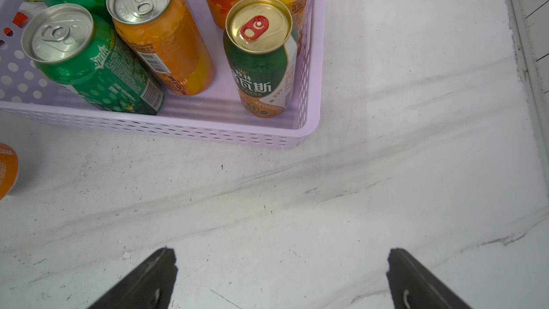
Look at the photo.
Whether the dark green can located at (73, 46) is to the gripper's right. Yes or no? no
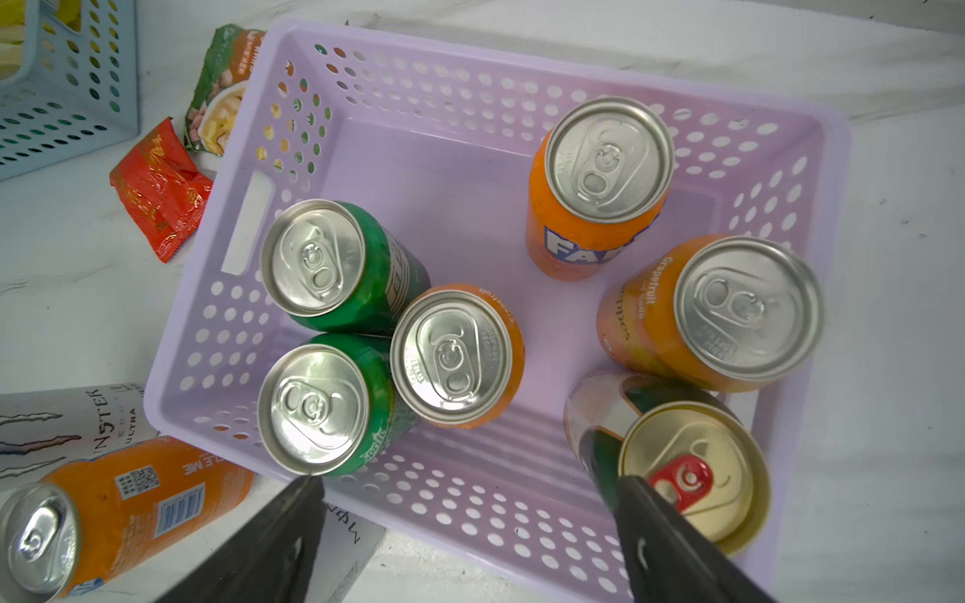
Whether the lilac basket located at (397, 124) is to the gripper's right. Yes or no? no
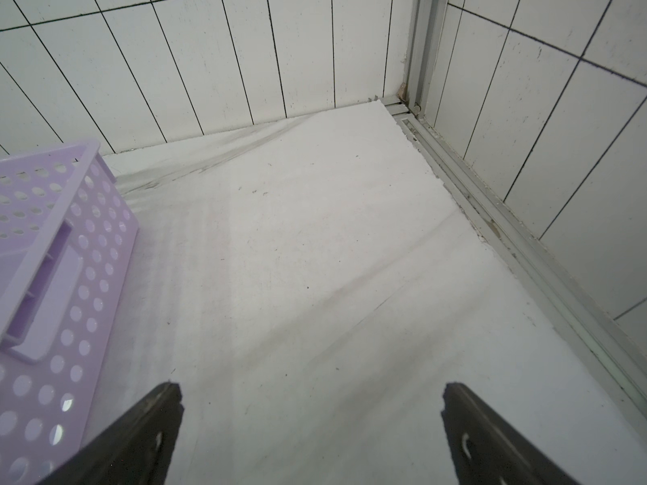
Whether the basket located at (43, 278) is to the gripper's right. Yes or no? no
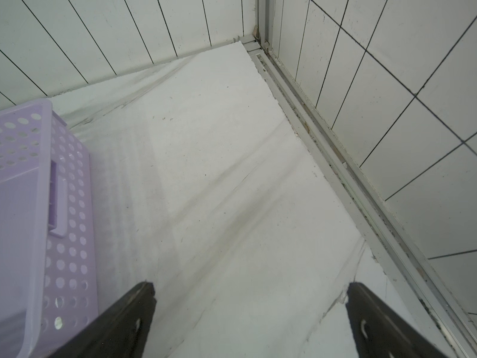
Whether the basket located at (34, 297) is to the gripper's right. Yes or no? no
